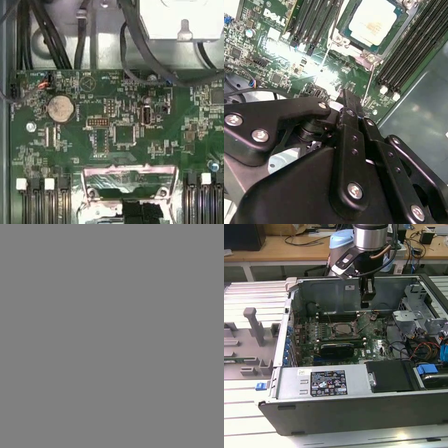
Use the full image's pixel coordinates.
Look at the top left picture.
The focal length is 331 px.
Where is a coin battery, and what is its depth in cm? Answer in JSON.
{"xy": [58, 107], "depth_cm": 25.2}
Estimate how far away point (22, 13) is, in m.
0.272
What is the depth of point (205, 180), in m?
0.242
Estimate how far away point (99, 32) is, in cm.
27.4
